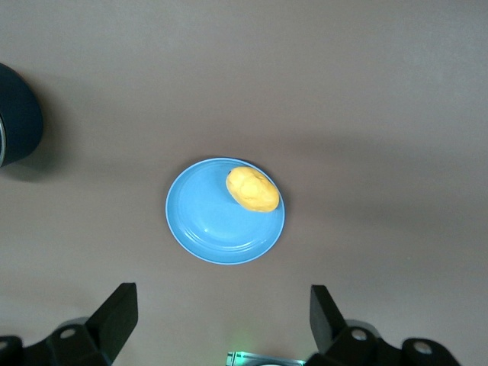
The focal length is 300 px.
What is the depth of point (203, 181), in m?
0.49
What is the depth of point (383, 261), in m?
0.54
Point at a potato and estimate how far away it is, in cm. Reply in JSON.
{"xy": [252, 190], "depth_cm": 43.4}
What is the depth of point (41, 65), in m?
0.44
